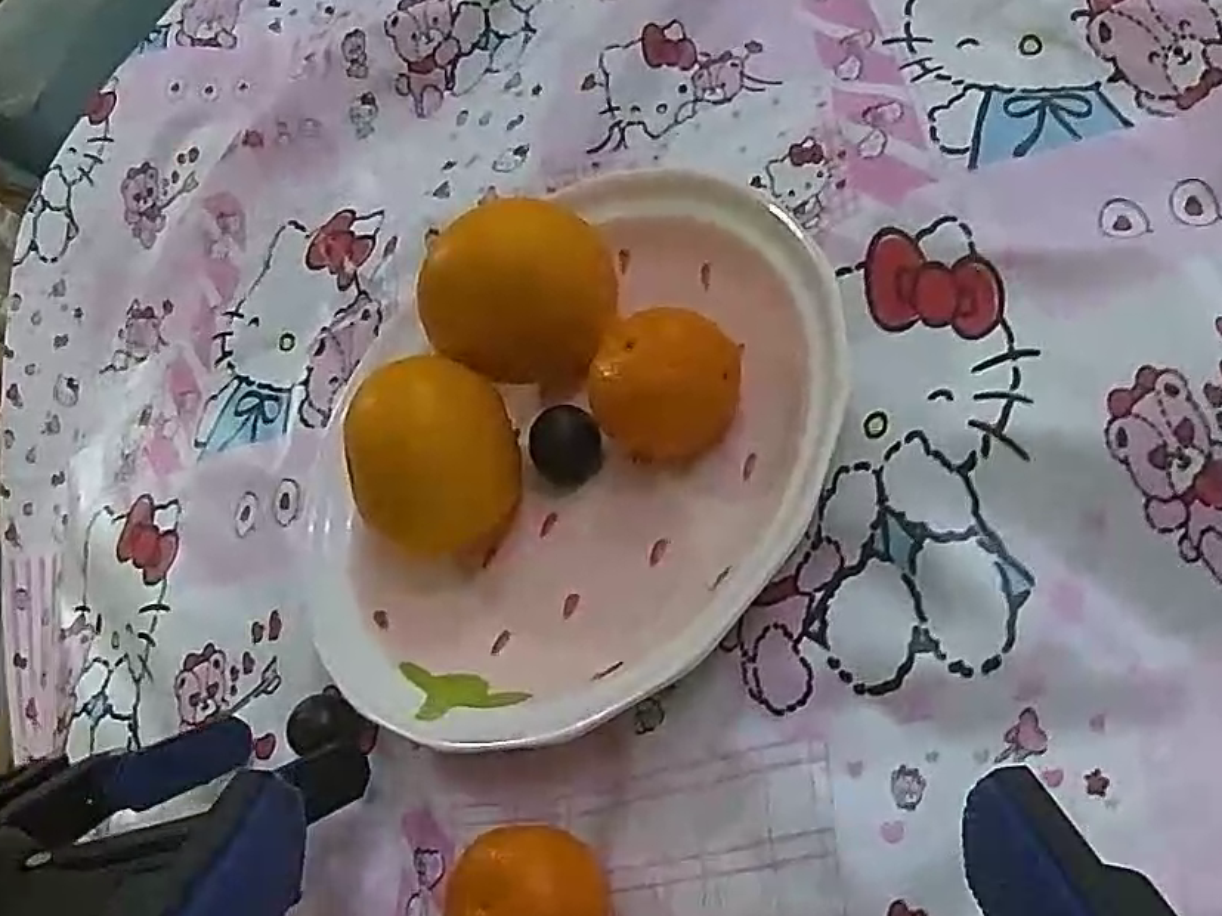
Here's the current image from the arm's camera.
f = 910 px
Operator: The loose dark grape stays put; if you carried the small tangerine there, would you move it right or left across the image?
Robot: left
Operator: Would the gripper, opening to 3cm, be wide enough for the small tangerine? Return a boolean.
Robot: False
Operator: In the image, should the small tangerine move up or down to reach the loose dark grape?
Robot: down
